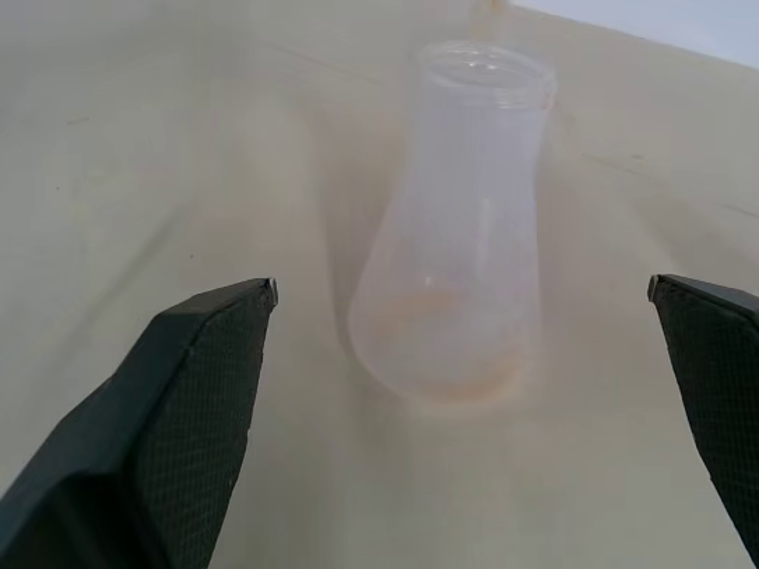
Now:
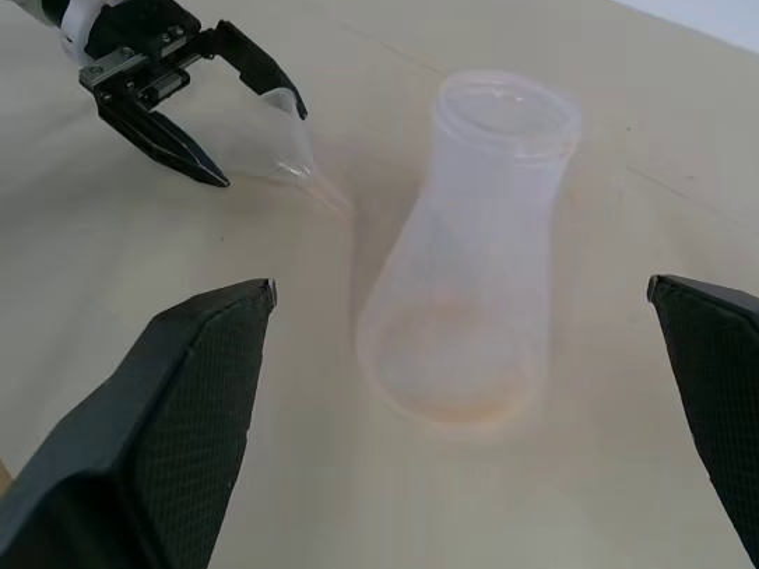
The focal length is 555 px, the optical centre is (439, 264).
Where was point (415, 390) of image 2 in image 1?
[409, 378]
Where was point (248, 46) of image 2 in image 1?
moved
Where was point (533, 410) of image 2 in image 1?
[529, 382]
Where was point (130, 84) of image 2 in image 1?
moved
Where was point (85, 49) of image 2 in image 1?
moved
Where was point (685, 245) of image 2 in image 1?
[649, 218]
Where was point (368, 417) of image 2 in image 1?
[365, 408]
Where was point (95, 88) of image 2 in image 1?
moved
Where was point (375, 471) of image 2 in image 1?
[380, 459]
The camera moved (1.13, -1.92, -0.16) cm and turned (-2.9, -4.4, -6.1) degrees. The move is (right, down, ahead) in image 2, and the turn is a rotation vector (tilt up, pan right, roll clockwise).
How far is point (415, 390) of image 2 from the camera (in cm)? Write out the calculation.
Match in image 1: (409, 378)
Lens distortion: small
Corrected for the turn = (409, 378) rotated by (2.9, 4.4, 6.1) degrees = (441, 347)
Shift in y = 347 - 390 = -43 px
Pixels from centre = 347 - 264 = 83 px
Depth = (focal length * move down - pixels from centre * move ahead) / shift = (555 * (-1.92) - 83 * (-0.16)) / (-43) = (-1065.6 - (-13.28)) / (-43) = -1052.32 / (-43) = 24.5 cm
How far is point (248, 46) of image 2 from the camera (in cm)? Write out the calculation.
Match in image 1: it moved, so can't triangulate
Estimated depth ≈ 32.2 cm
